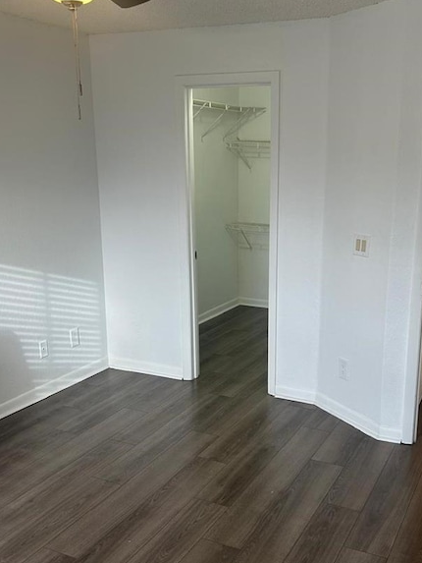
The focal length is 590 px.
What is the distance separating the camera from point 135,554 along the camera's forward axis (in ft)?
8.26

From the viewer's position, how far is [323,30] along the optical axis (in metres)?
3.58

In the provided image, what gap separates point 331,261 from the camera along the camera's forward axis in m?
3.73

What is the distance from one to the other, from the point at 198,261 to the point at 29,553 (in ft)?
12.4

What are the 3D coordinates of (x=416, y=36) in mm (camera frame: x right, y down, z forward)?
(1052, -1246, 3029)

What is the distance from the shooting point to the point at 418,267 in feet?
10.5

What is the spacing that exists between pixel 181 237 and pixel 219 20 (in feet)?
4.72

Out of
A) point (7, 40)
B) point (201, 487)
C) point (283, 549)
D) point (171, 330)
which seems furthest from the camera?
point (171, 330)

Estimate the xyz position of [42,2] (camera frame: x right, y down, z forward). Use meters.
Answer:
(-0.93, -1.54, 3.43)

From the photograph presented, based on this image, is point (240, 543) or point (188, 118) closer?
point (240, 543)

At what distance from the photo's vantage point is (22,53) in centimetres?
385

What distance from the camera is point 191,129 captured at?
4.24m

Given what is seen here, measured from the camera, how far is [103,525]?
108 inches

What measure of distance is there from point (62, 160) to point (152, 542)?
269cm

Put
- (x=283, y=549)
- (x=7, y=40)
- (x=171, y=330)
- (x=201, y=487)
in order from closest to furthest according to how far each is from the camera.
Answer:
(x=283, y=549)
(x=201, y=487)
(x=7, y=40)
(x=171, y=330)

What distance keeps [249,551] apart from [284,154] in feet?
7.86

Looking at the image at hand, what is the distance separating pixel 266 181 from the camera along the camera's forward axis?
250 inches

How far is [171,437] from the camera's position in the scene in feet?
11.8

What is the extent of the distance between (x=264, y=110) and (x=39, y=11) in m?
3.03

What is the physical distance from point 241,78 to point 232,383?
2.15 meters

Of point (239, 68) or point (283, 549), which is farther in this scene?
point (239, 68)

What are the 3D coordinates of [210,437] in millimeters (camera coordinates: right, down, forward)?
(-2, 956, 3576)

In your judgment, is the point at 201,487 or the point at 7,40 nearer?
the point at 201,487
